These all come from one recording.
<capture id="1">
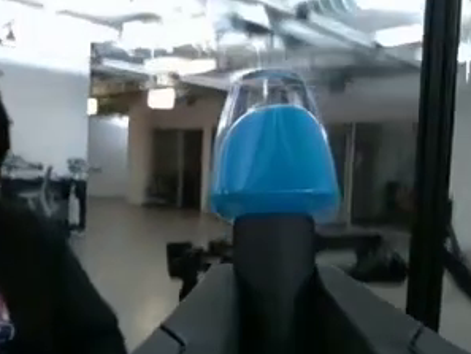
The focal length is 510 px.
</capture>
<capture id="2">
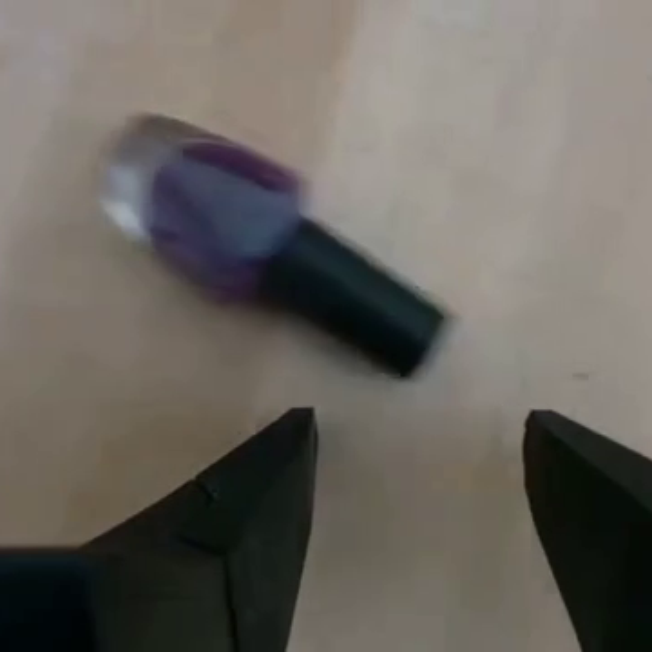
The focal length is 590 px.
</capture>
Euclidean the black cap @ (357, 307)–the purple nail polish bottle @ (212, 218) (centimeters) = 3
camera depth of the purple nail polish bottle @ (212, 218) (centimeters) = 9
